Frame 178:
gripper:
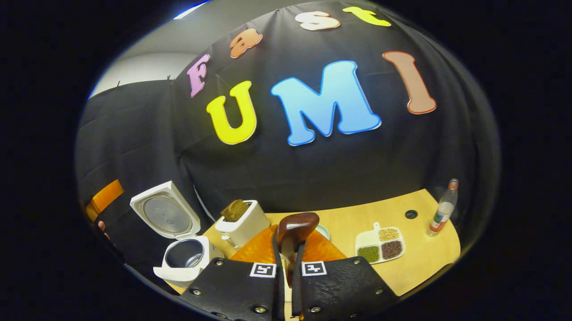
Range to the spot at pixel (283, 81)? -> 46.4 cm
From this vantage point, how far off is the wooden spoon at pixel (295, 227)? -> 8.6 cm
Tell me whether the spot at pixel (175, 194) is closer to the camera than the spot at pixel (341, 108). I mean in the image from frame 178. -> yes
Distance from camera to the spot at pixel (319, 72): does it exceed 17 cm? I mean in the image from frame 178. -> yes
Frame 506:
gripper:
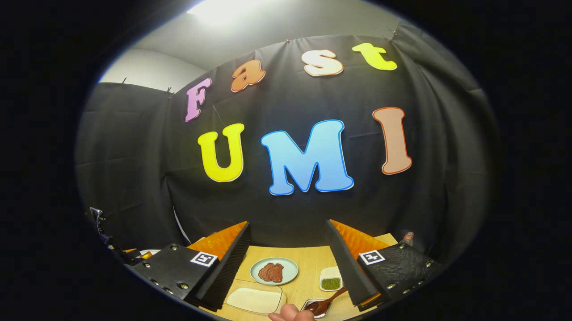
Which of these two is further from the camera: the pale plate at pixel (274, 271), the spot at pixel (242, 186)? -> the spot at pixel (242, 186)
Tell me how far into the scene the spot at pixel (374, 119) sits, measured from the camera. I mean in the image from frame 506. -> 46.3 cm
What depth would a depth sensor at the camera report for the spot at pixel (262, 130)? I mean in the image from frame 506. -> 60.0 cm
